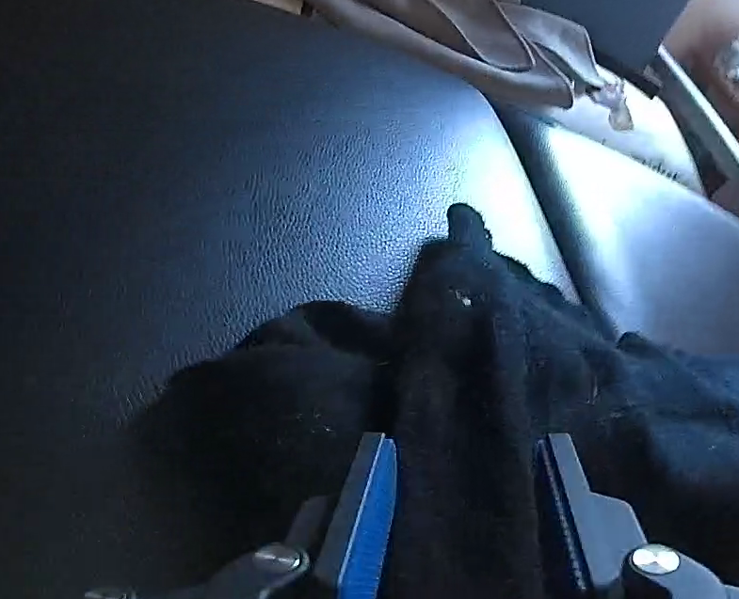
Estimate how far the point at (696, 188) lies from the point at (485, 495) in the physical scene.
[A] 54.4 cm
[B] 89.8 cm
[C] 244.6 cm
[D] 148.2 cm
[B] 89.8 cm

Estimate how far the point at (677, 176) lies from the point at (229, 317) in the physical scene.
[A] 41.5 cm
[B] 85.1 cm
[B] 85.1 cm

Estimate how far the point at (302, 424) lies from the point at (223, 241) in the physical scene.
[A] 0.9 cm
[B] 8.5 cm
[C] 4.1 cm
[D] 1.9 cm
[B] 8.5 cm

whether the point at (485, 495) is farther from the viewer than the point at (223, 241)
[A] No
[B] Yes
[A] No

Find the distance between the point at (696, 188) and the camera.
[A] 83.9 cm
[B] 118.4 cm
[A] 83.9 cm

